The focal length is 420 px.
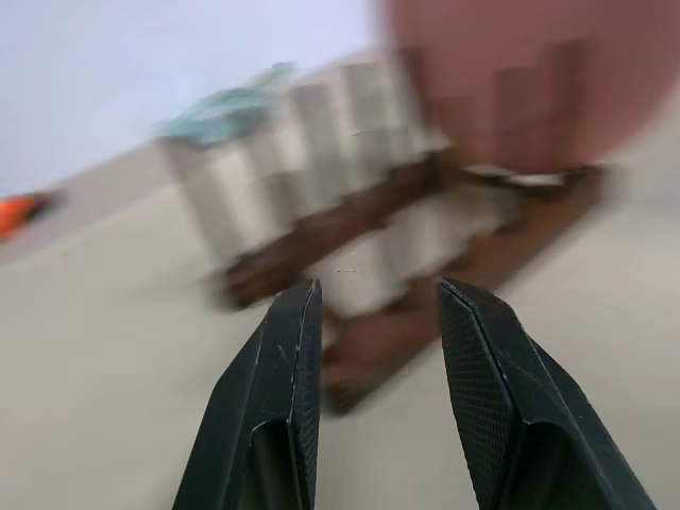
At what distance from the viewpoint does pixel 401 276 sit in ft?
0.740

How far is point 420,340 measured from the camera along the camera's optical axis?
0.177 m

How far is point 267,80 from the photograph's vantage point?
0.601m

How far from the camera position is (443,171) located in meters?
0.298

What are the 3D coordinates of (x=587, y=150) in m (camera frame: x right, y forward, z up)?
(0.128, 0.217, 0.056)

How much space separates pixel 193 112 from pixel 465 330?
595mm

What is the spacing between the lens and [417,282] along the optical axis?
0.193 meters

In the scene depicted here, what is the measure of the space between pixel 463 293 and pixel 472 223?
0.182 meters

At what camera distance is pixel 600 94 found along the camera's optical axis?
0.191 metres

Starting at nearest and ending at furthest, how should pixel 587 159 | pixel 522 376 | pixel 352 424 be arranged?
pixel 522 376 → pixel 352 424 → pixel 587 159

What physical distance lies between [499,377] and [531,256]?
166 mm

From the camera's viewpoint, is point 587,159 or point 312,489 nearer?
point 312,489

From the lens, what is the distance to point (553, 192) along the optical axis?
23.1cm

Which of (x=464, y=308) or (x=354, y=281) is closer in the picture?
(x=464, y=308)

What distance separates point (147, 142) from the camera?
0.580 metres

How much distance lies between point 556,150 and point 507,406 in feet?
0.657

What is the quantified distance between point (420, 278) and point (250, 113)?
42.1 cm

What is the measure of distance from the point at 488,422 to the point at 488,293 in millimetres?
25

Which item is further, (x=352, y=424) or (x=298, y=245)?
(x=298, y=245)

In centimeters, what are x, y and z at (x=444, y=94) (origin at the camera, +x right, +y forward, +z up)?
(6.3, 25.4, 9.9)

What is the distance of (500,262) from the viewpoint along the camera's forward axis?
0.652 feet

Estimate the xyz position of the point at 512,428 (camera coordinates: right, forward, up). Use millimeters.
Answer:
(24, 59, -24)

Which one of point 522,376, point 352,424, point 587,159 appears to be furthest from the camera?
point 587,159
